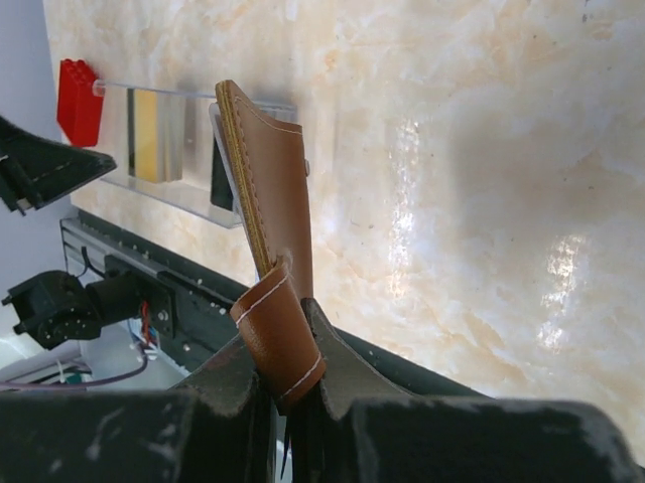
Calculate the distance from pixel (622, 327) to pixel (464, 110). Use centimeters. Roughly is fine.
Just about 14 cm.
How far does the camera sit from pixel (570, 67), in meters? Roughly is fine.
0.22 m, roughly.
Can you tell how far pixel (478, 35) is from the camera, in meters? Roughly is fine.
Looks like 0.24 m.
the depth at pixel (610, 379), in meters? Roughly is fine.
Roughly 0.24 m from the viewpoint.
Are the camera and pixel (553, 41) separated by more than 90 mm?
yep
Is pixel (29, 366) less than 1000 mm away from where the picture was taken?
yep
